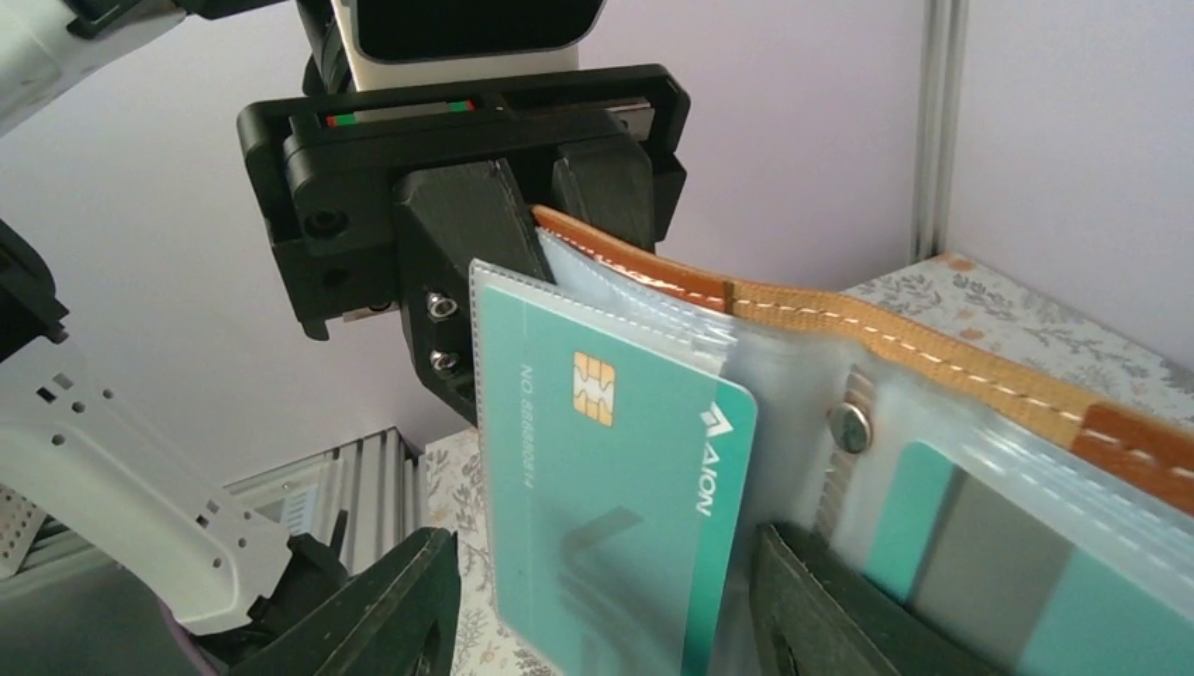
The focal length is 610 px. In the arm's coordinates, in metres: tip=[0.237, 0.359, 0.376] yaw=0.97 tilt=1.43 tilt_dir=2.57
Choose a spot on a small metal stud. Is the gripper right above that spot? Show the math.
Small metal stud: pixel (849, 424)
Where the gripper would land: (616, 572)
Error right in the picture ≈ 0.035 m
Error up in the picture ≈ -0.004 m
Picture right, in the arm's axes = (cos(yaw), sin(yaw)) = (cos(0.97), sin(0.97)) = (0.565, 0.825)
Picture up, in the arm's axes = (-sin(yaw), cos(yaw)) = (-0.825, 0.565)
Move = error right × picture right + error up × picture up = 0.035 × (0.565, 0.825) + (-0.004) × (-0.825, 0.565) = (0.023, 0.027) m
Target = tip + move = (0.237, 0.359) + (0.023, 0.027) = (0.260, 0.386) m
Length of the move = √(0.023² + 0.027²) = 0.035 m
Lined up (within 0.02 m)? 0.035 ≥ 0.02, so no
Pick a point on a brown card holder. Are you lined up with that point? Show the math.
Brown card holder: pixel (901, 352)
Where the gripper would land: (616, 572)
Error right in the picture ≈ 0.041 m
Error up in the picture ≈ -0.003 m
Picture right, in the arm's axes = (cos(yaw), sin(yaw)) = (cos(0.97), sin(0.97)) = (0.565, 0.825)
Picture up, in the arm's axes = (-sin(yaw), cos(yaw)) = (-0.825, 0.565)
Move = error right × picture right + error up × picture up = 0.041 × (0.565, 0.825) + (-0.003) × (-0.825, 0.565) = (0.026, 0.032) m
Target = tip + move = (0.237, 0.359) + (0.026, 0.032) = (0.263, 0.391) m
Length of the move = √(0.026² + 0.032²) = 0.041 m
Lined up (within 0.02 m)? 0.041 ≥ 0.02, so no
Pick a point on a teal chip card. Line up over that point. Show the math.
Teal chip card: pixel (620, 424)
Where the gripper would land: (616, 572)
Error right in the picture ≈ 0.005 m
Error up in the picture ≈ 0.008 m
Picture right, in the arm's axes = (cos(yaw), sin(yaw)) = (cos(0.97), sin(0.97)) = (0.565, 0.825)
Picture up, in the arm's axes = (-sin(yaw), cos(yaw)) = (-0.825, 0.565)
Move = error right × picture right + error up × picture up = 0.005 × (0.565, 0.825) + 0.008 × (-0.825, 0.565) = (-0.004, 0.009) m
Target = tip + move = (0.237, 0.359) + (-0.004, 0.009) = (0.233, 0.368) m
Length of the move = √((-0.004)² + 0.009²) = 0.010 m
Lined up before the move (within 0.02 m)? 0.010 < 0.02, so yes
